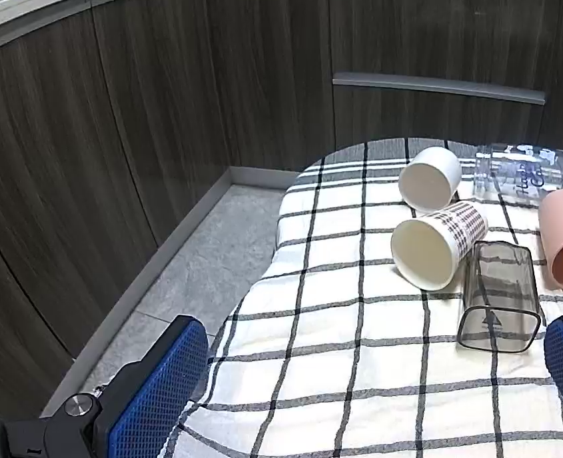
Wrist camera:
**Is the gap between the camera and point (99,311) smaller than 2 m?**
yes

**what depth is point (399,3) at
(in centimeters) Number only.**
88.7

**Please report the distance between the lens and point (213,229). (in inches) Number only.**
52.2

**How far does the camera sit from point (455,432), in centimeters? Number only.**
26.1

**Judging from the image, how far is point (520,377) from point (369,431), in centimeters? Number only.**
13.5

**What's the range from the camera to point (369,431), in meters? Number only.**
0.277

